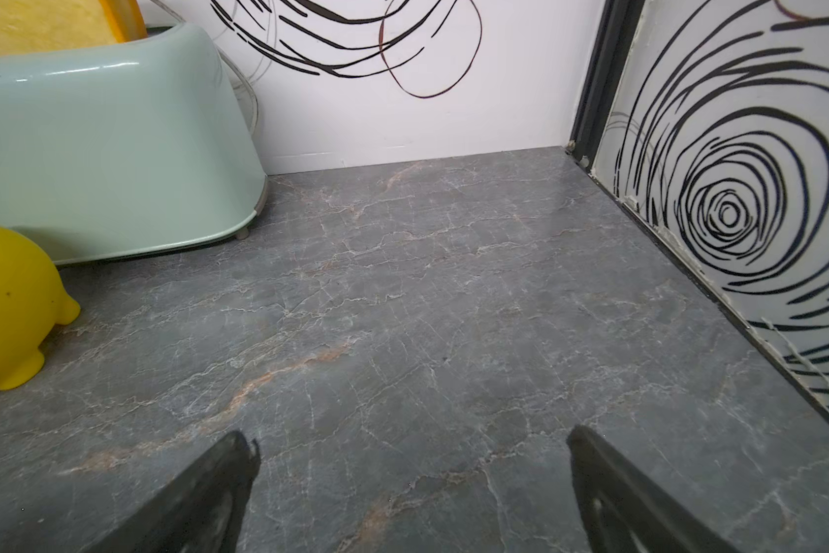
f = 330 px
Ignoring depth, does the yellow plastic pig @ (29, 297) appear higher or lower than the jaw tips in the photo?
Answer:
Higher.
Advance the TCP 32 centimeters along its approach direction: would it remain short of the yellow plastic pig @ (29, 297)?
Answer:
No.
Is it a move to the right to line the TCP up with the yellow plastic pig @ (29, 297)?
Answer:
No.
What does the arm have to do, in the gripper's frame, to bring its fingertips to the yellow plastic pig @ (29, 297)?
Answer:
Left by 26.7 centimeters, down by 4.0 centimeters, forward by 13.0 centimeters.
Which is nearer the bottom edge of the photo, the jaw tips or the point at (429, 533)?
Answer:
The point at (429, 533).
